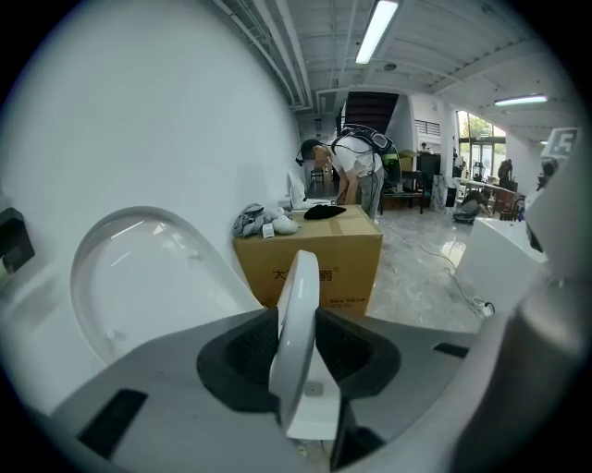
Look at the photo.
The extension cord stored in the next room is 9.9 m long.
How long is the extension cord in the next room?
9.9 m
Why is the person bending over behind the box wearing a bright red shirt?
The shirt is white, not red.
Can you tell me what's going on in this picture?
A fisheye view shows a gripper at a white curved object, with a cardboard box, a person bending over and a large bright room behind it.
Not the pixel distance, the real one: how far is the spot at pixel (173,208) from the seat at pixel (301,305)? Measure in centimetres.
64.1 cm
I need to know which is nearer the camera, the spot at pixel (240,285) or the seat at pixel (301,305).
the seat at pixel (301,305)
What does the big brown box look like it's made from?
It seems to be made of cardboard.
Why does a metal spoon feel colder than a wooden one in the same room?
Metal conducts heat away from your hand faster than wood does.
